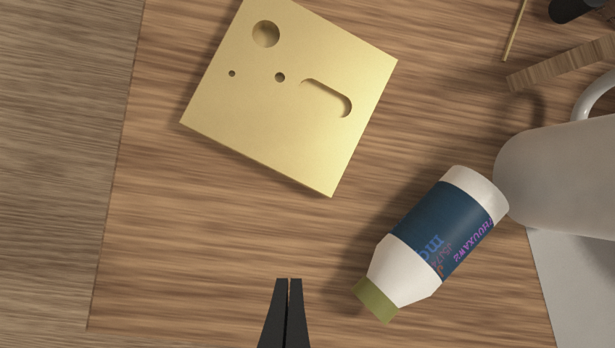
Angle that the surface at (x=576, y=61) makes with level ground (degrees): 90
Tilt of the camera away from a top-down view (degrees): 8
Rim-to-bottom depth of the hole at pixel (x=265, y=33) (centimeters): 1.3
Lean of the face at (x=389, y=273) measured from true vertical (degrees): 47
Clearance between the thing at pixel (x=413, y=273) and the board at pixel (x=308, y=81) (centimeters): 4.2
